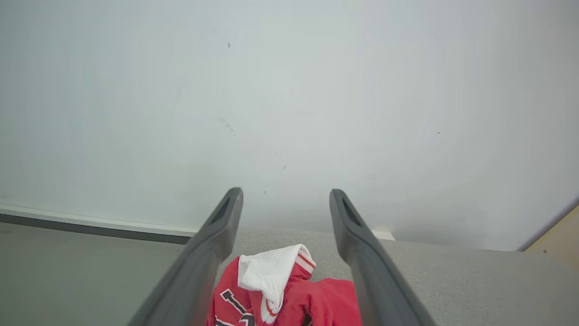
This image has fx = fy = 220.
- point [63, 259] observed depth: 0.58 m.
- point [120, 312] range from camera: 0.52 m.
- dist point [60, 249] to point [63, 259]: 0.04 m.
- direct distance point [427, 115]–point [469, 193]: 0.33 m.
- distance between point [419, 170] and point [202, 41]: 0.60 m.
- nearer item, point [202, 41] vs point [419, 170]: Point [202, 41].
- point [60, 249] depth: 0.60 m.
